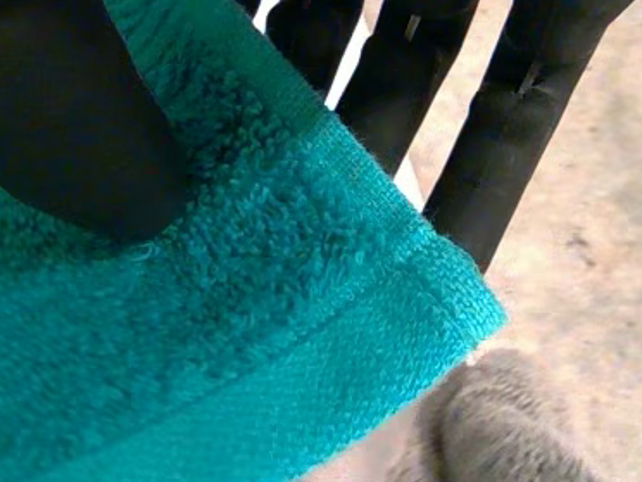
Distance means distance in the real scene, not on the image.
<question>How far is it from the spot at pixel (413, 147) over to the spot at pixel (539, 209)?</question>
<answer>112 millimeters</answer>
<question>For this image, determine the depth of the spot at pixel (597, 164).</question>
<answer>539 millimeters</answer>
<question>Quick one: depth of the spot at pixel (539, 209)?</question>
<answer>560 millimeters</answer>
